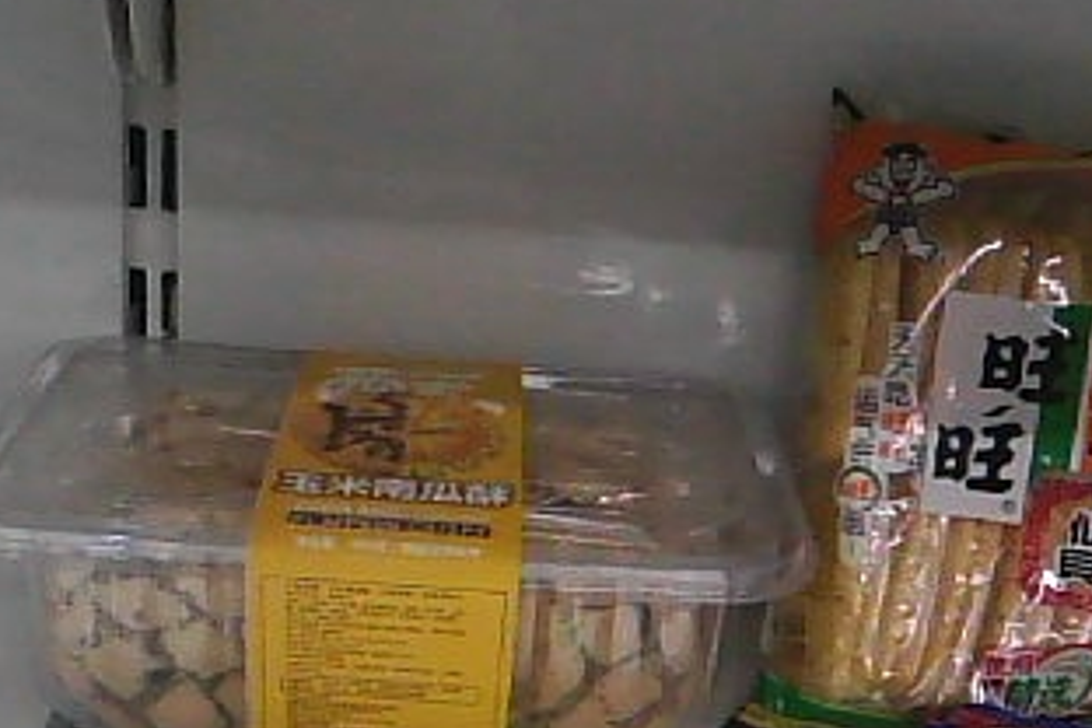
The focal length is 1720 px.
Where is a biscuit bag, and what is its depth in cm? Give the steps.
Pixel: (992, 271)
Edge pixels: (953, 700), (1033, 146)
Span in pixels = sqrt((1033 - 953)^2 + (700 - 146)^2) = 560 px
True span: about 17.7 cm
Distance from the camera = focal length * true span / span in pixels = 1720 * 17.7 / 560 = 54.4 cm
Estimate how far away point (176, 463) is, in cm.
49.5
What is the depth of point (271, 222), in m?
0.584
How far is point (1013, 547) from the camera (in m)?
0.543
